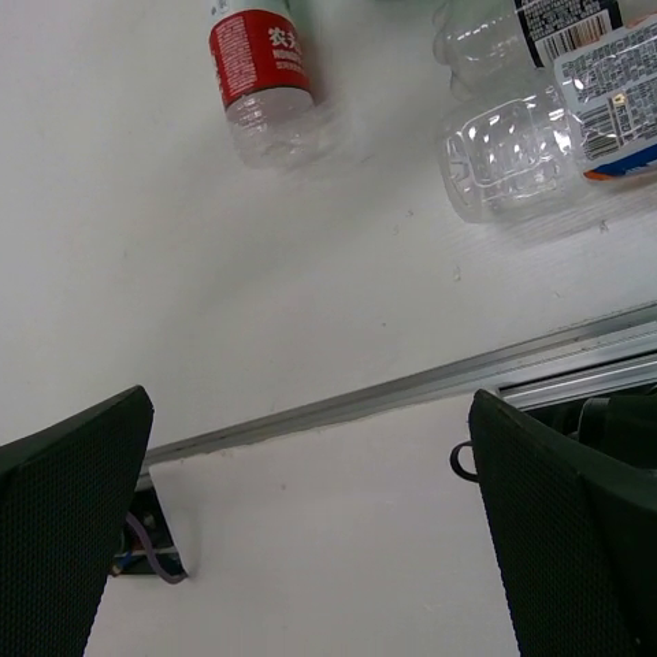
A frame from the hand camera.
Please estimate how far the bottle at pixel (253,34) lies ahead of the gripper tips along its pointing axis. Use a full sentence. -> In the gripper's forward direction, the gap from the tips to the bottle at pixel (253,34) measures 281 mm.
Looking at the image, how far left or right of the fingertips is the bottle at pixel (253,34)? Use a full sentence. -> Measured left/right from the fingertips, the bottle at pixel (253,34) sits 45 mm left.
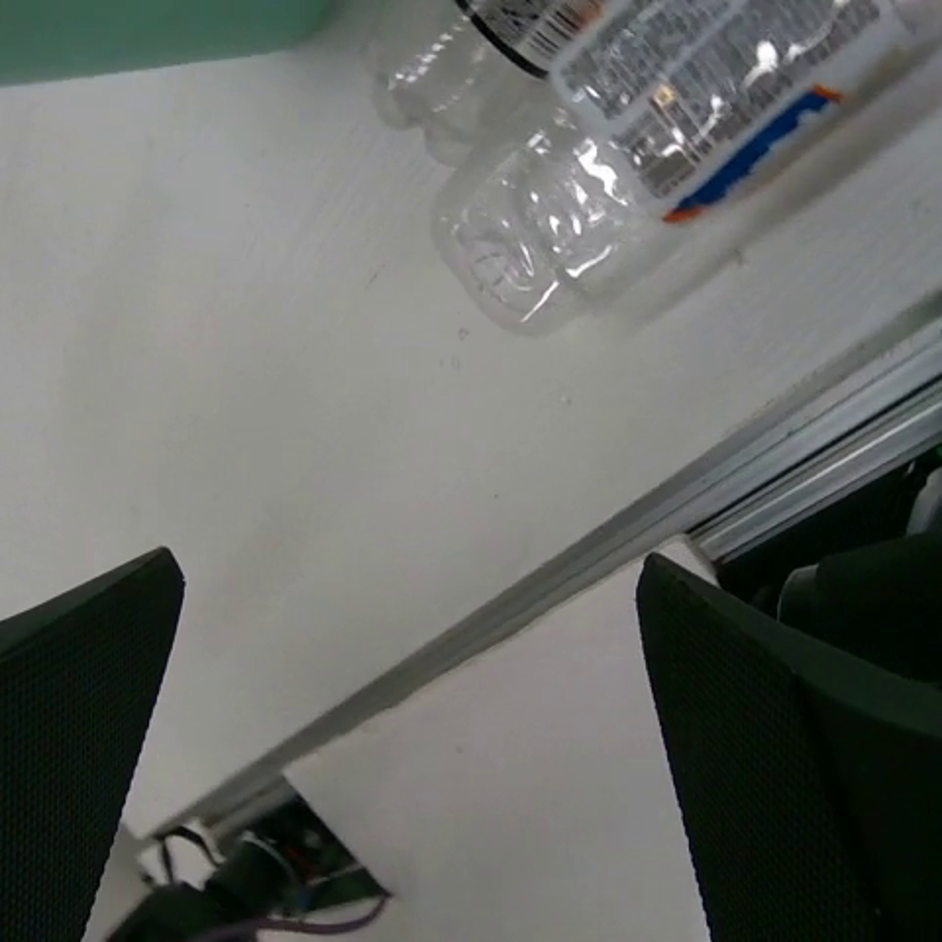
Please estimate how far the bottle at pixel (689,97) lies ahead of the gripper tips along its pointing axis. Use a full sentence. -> In the gripper's forward direction, the gap from the tips to the bottle at pixel (689,97) measures 125 mm.
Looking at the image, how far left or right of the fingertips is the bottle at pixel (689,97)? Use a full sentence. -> Measured left/right from the fingertips, the bottle at pixel (689,97) sits 71 mm right.
